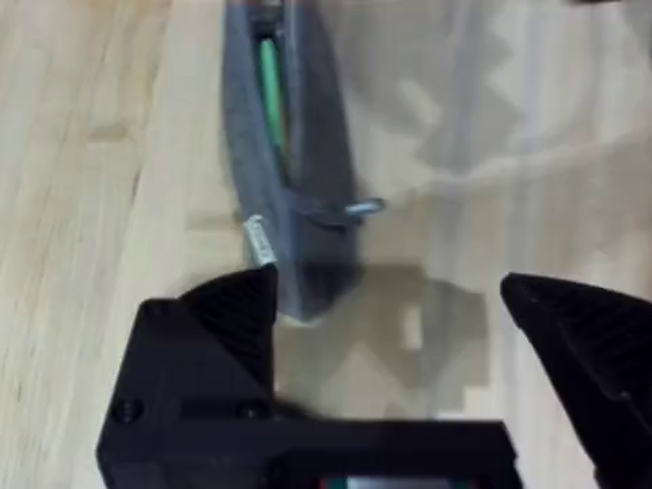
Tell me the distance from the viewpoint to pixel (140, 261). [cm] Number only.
36.8
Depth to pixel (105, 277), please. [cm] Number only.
36.5
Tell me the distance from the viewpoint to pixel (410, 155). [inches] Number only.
15.4
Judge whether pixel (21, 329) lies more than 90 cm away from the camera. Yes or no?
No.
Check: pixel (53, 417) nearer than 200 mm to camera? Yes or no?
No.
